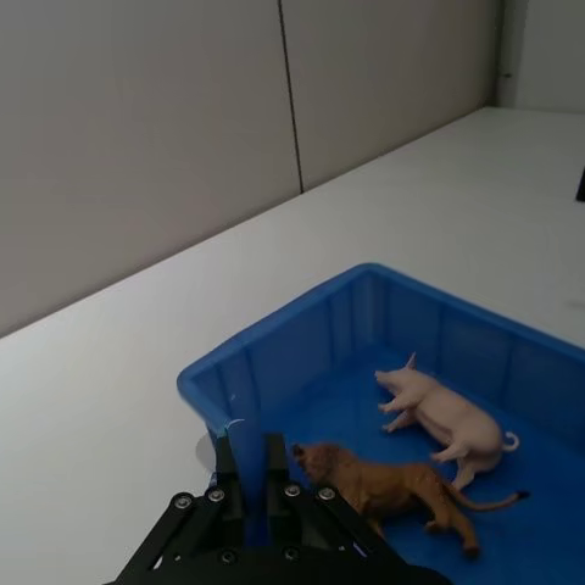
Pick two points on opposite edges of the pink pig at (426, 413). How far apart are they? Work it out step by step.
Real size ≈ 9.1 cm
Endpoints: (375, 372), (493, 467)
Size in the image = √((493 − 375)² + (467 − 372)²) = 151 px
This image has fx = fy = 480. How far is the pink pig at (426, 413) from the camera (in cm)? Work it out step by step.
Distance from the camera = focal length × real size ÷ size in the image = 480 × 9.1 ÷ 151 = 28.9 cm
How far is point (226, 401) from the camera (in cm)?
31.5
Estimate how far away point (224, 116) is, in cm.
56.1
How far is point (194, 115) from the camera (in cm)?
53.8
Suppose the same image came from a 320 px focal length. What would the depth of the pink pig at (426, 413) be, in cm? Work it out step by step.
Distance from the camera = focal length × real size ÷ size in the image = 320 × 9.1 ÷ 151 = 19.3 cm
